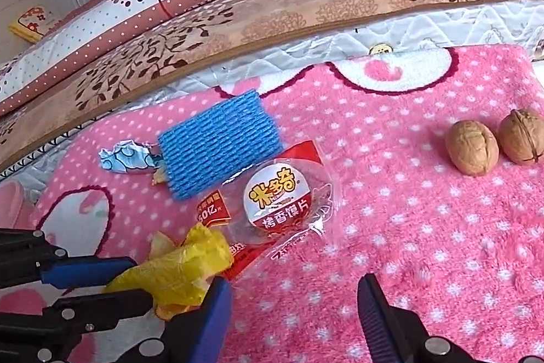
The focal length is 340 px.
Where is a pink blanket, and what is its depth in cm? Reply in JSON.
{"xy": [516, 261], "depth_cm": 14.7}
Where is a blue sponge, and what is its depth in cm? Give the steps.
Pixel: (230, 137)
Edge pixels: (166, 169), (270, 117)
Size in the image = √((270 - 166)² + (169 - 117)²) = 116 px
Physical size ≈ 8.8 cm
Depth = focal length × physical size / size in the image = 340 × 8.8 / 116 = 25.8 cm
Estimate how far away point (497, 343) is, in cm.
12.4
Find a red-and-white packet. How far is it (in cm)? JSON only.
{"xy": [288, 196], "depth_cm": 19.6}
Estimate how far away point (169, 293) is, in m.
0.16
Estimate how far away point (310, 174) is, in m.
0.19
